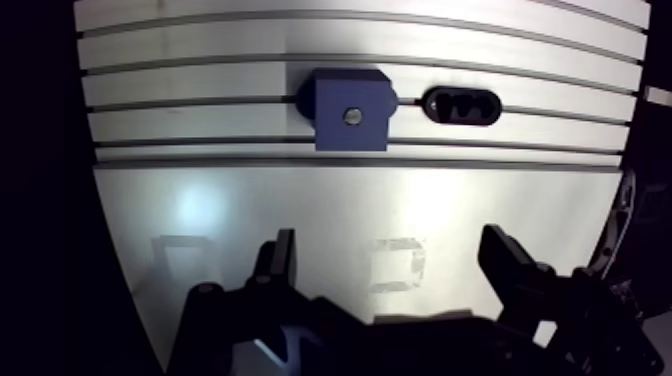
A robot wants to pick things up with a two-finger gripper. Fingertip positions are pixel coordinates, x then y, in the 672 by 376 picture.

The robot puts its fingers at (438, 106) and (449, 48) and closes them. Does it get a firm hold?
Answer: No

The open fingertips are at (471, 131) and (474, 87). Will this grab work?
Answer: Yes

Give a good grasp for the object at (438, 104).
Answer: [[462, 131], [466, 85]]

